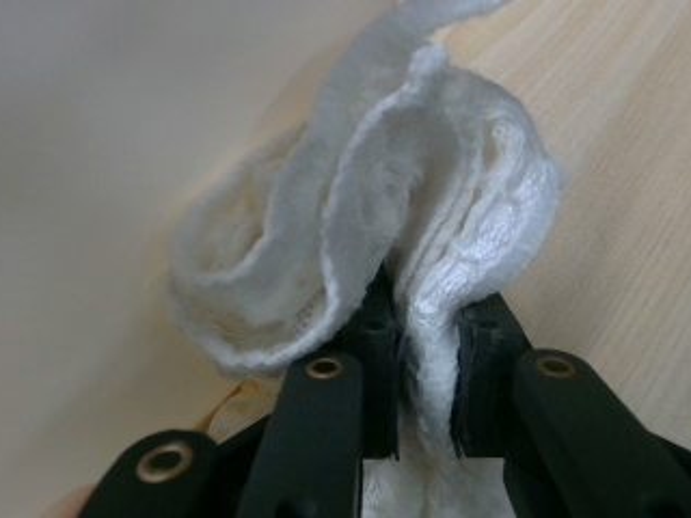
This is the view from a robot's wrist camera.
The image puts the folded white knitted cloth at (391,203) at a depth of 8.9 cm.
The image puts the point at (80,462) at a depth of 14.4 cm.
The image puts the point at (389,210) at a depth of 8.9 cm.
